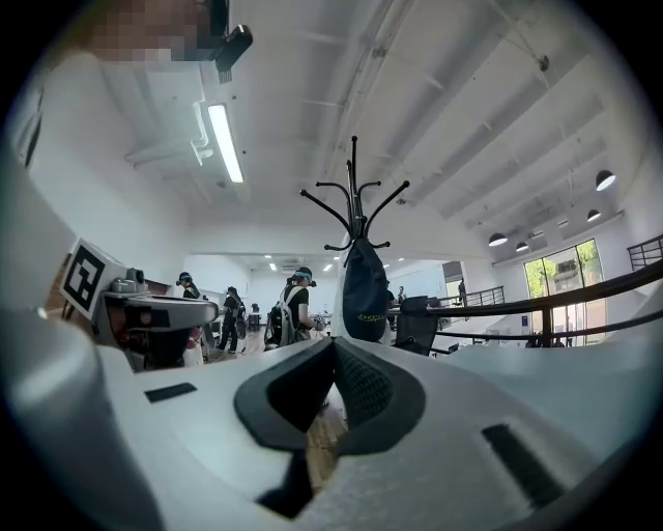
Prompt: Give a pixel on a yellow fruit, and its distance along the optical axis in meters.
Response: I don't see a yellow fruit.

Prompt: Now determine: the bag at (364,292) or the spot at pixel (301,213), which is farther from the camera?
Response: The spot at pixel (301,213)

